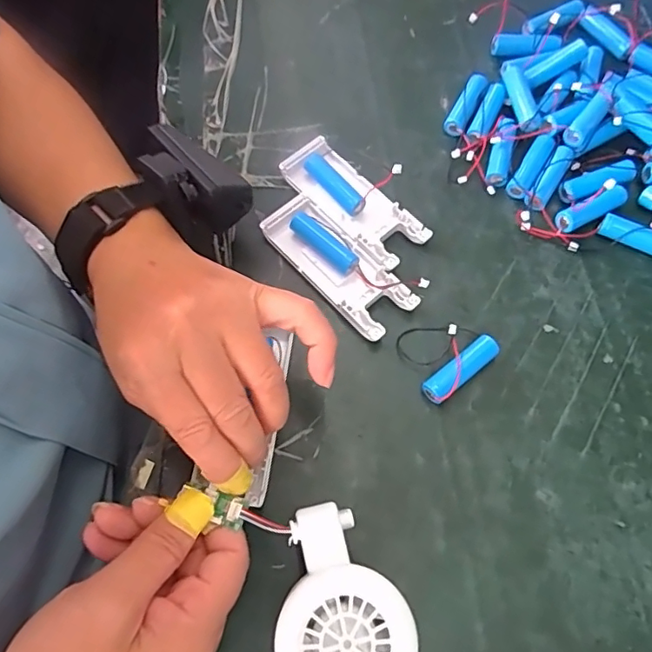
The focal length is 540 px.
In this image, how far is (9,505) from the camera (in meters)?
0.252

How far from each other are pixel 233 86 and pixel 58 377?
247mm

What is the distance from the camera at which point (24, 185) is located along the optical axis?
0.301 metres

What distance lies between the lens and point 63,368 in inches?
11.14

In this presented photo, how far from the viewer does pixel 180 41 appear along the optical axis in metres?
0.413

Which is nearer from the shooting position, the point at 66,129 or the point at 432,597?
the point at 432,597

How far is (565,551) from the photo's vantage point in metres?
0.281

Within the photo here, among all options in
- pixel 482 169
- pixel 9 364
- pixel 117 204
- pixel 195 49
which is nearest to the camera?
pixel 9 364

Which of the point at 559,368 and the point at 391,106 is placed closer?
the point at 559,368

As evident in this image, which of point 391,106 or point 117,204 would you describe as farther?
point 391,106

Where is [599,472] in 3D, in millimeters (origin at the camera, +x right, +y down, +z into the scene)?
(150, 80, 295)

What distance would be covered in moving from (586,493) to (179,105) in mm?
367

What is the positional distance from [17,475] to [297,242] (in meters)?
0.200

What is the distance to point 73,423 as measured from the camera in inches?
11.37

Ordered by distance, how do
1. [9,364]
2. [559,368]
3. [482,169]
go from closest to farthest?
[9,364]
[559,368]
[482,169]

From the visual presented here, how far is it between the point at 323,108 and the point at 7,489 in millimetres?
311

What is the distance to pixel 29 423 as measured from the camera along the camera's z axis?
261 mm

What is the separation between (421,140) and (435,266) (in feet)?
0.326

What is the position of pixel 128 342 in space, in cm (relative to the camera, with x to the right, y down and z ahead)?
(-8.6, 0.7, 23.4)

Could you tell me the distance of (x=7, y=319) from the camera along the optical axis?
0.257 metres

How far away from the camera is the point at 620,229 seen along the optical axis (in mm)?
344

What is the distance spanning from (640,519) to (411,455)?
12.4cm

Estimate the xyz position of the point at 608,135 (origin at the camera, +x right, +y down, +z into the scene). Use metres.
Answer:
(0.194, -0.131, 0.371)
